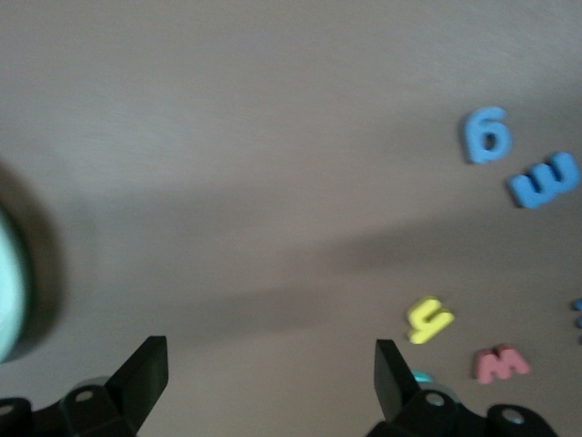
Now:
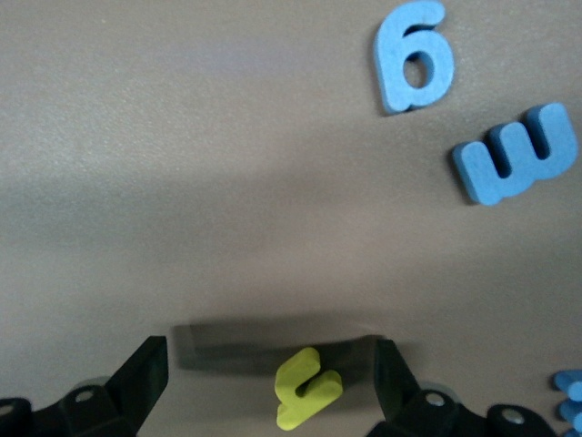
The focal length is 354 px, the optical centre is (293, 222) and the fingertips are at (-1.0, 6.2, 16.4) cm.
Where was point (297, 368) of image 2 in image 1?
[424, 306]
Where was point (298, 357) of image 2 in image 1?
[423, 300]
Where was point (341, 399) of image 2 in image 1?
[455, 322]
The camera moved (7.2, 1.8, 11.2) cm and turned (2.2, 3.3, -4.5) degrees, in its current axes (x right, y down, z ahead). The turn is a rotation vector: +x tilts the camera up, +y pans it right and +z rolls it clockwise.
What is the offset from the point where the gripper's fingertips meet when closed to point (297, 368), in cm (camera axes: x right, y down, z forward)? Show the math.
Same point in image 1: (424, 306)
Lens distortion: small
With the camera's turn undone = (424, 306) rotated by (-2.2, -3.3, 4.5) degrees = (395, 328)
Shift in x = 395 - 297 = 98 px
Pixels from centre = 395 - 293 = 102 px
Depth = (focal length * move right - pixels from centre * move ahead) / shift = (354 * 7.2 - 102 * 11.2) / 98 = (2548.8 - 1142.4) / 98 = 1406.4 / 98 = 14.4 cm
Right of the camera = (x - centre x) * depth / focal length = (297 - 293) * 14.4 / 354 = 0.2 cm
Down from the camera = (y - centre y) * depth / focal length = (368 - 222) * 14.4 / 354 = 5.9 cm
Offset = (right, down, depth) - fingertips = (0.2, 5.9, 14.4) - (-1.0, 6.2, 16.4) = (1.2, -0.3, -2.0) cm
If I closed now, would that point be between the fingertips? yes
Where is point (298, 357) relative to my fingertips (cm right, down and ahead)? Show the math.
Same point in image 1: (423, 300)
Lens distortion: small
With the camera's turn undone = (423, 300) rotated by (-2.2, -3.3, 4.5) degrees = (395, 322)
Shift in x = 395 - 298 = 97 px
Pixels from centre = 395 - 293 = 102 px
Depth = (focal length * move right - pixels from centre * move ahead) / shift = (354 * 7.2 - 102 * 11.2) / 97 = (2548.8 - 1142.4) / 97 = 1406.4 / 97 = 14.5 cm
Right of the camera = (x - centre x) * depth / focal length = (298 - 293) * 14.5 / 354 = 0.2 cm
Down from the camera = (y - centre y) * depth / focal length = (357 - 222) * 14.5 / 354 = 5.5 cm
Offset = (right, down, depth) - fingertips = (0.2, 5.5, 14.5) - (-1.0, 6.2, 16.4) = (1.2, -0.7, -1.9) cm
If I closed now, would that point be between the fingertips? yes
